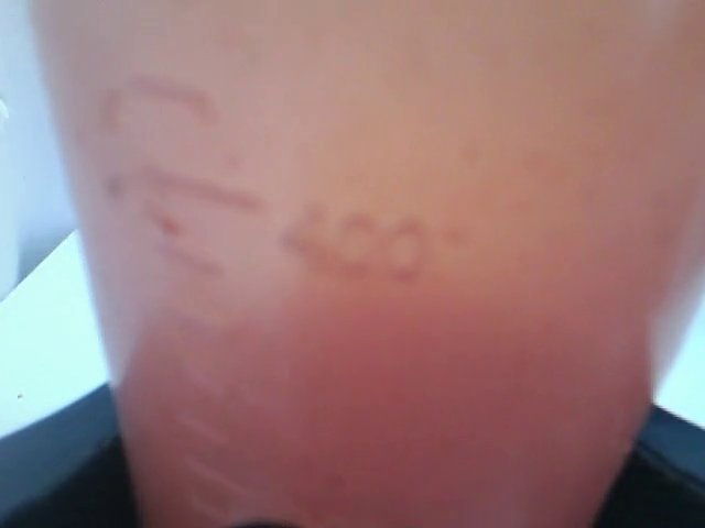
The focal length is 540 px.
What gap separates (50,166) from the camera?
1.562ft

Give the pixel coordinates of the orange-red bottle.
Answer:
(364, 276)

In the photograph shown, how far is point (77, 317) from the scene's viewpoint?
1.441 ft

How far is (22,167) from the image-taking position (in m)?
0.449

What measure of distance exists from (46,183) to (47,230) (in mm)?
43

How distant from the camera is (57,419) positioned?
0.253 feet

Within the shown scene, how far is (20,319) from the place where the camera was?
44.4cm

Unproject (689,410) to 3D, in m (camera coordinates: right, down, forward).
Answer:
(0.200, 0.101, 0.323)

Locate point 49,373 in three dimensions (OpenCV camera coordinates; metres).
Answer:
(-0.219, 0.098, 0.399)

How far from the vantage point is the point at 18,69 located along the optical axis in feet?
1.404

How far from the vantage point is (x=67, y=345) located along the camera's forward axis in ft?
1.368

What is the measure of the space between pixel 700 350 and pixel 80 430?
0.385 m

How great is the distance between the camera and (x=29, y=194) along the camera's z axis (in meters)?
0.460
